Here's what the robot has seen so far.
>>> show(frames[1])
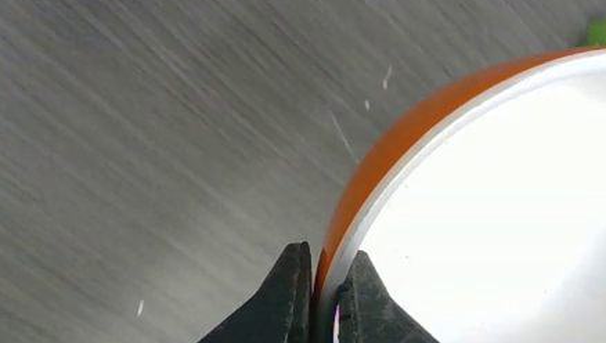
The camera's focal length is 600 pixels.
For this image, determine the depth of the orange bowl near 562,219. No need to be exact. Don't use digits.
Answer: seventeen centimetres
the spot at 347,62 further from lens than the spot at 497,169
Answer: yes
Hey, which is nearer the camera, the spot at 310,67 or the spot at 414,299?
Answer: the spot at 414,299
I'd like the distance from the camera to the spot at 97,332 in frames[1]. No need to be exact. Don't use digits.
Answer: twenty-eight centimetres
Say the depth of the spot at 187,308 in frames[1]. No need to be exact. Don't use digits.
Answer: twenty-nine centimetres
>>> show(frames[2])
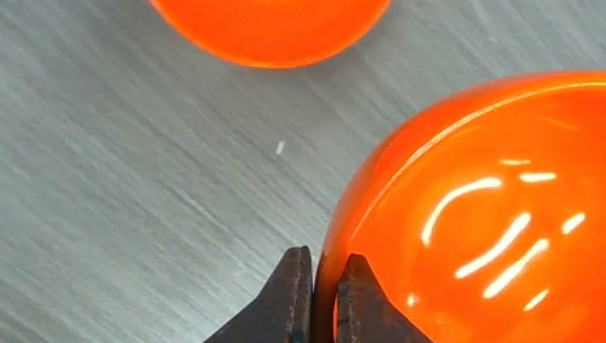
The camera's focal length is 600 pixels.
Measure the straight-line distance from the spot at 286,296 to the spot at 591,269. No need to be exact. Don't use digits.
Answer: eleven centimetres
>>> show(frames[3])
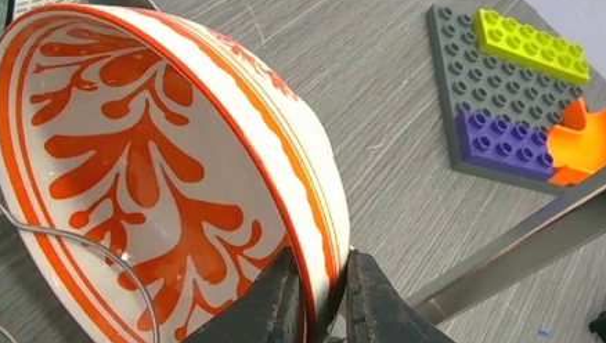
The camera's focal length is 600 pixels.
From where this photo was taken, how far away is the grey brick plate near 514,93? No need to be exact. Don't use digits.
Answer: thirty-nine centimetres
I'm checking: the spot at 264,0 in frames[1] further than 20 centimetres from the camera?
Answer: yes
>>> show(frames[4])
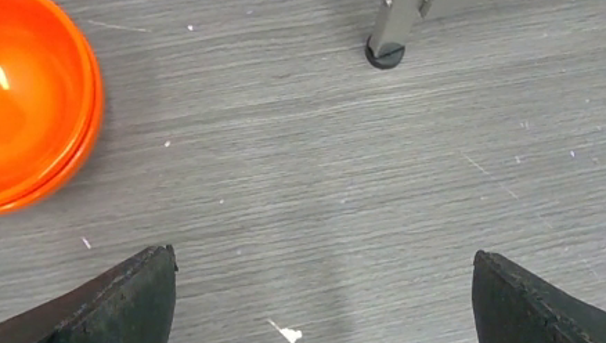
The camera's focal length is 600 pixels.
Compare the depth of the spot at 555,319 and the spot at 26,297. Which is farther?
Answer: the spot at 26,297
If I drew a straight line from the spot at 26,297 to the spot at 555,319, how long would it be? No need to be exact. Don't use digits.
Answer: thirty centimetres
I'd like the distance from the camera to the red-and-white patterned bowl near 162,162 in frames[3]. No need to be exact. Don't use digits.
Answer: eighteen centimetres
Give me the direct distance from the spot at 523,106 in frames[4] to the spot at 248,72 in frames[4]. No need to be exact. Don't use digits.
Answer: seventeen centimetres
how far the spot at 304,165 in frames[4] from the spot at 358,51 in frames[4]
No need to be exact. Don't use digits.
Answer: eight centimetres
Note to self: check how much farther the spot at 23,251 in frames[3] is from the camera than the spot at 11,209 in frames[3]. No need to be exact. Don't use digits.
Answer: four centimetres
